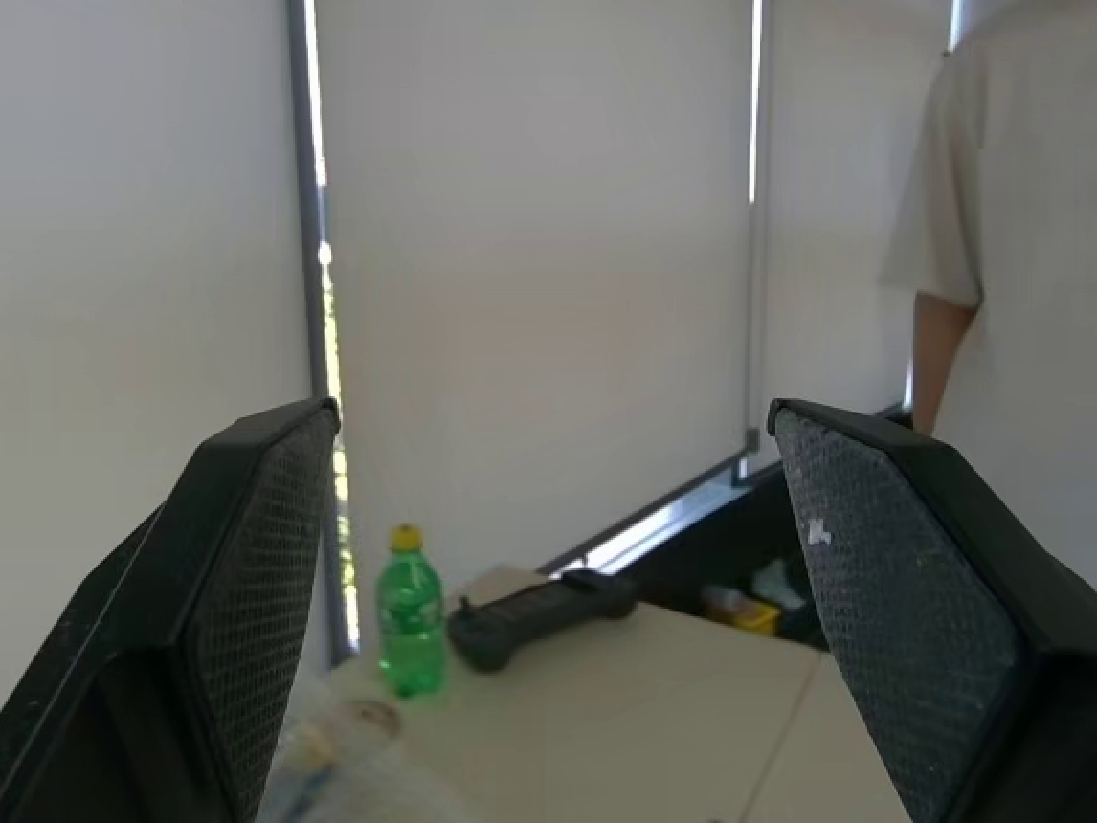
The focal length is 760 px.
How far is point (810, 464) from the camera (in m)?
0.095
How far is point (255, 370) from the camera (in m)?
0.874
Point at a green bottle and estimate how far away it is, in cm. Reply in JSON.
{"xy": [410, 609], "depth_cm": 68.5}
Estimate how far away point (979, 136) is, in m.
0.831
